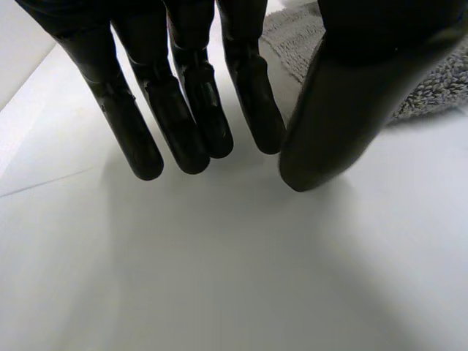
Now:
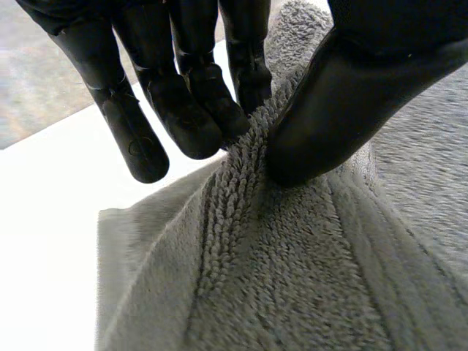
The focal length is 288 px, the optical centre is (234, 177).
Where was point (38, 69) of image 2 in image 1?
out of view
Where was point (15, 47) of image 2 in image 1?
out of view
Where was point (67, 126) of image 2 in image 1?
out of view
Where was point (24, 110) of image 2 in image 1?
out of view
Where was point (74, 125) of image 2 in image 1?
out of view
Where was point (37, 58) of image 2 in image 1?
out of view
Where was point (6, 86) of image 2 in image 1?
out of view
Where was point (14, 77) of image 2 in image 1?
out of view
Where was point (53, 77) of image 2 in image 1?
out of view
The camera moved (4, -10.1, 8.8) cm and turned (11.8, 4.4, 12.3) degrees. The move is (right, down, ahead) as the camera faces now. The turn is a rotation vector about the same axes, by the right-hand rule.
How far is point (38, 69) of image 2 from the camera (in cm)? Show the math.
Match in image 1: out of view, so can't triangulate
Depth by eye ≈ 46.7 cm
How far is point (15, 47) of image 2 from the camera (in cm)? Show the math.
Match in image 1: out of view, so can't triangulate
Depth by eye ≈ 44.5 cm
